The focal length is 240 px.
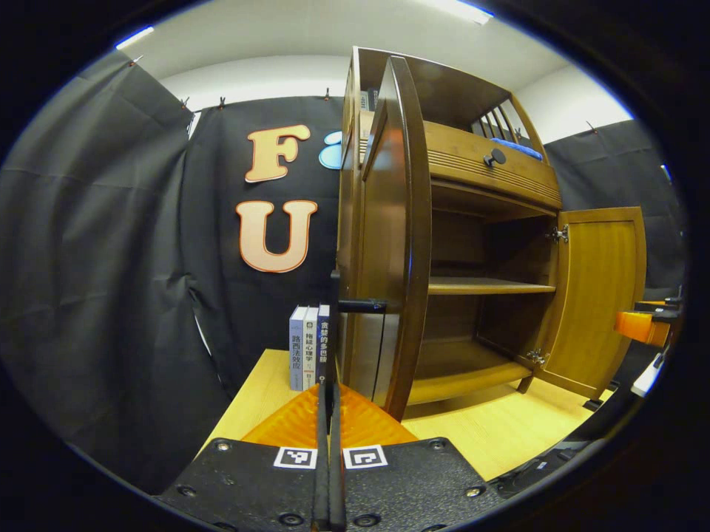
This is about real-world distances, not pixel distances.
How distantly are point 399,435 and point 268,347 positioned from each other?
93.9cm

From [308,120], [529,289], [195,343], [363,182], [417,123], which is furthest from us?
[308,120]

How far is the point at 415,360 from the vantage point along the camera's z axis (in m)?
0.146

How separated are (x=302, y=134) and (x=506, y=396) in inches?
50.98

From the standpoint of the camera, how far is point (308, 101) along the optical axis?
84.2 centimetres

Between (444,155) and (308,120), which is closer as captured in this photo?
(444,155)

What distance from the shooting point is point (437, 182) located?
383 millimetres

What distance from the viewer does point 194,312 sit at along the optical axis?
29.98 inches

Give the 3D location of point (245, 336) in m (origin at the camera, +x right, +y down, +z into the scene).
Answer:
(-0.457, 0.341, 0.880)

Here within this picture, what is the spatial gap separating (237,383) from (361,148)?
3.692 ft

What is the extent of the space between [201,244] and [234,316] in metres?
0.362

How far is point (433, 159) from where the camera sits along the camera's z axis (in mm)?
372

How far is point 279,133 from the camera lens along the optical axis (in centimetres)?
82.0

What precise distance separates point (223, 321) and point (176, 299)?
239mm

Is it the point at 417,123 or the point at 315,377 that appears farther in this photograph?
the point at 315,377

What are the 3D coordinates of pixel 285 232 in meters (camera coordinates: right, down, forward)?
(-0.256, -0.142, 0.836)

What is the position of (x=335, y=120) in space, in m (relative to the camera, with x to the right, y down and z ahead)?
(-0.066, -0.730, 0.855)

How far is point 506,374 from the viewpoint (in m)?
0.494

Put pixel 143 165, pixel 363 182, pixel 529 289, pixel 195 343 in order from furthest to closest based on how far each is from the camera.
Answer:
pixel 195 343 > pixel 143 165 > pixel 529 289 > pixel 363 182

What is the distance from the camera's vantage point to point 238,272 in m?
0.847

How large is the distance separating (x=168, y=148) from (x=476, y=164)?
1069 mm

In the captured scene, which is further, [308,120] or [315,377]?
[308,120]

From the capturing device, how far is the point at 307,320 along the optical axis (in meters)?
0.553
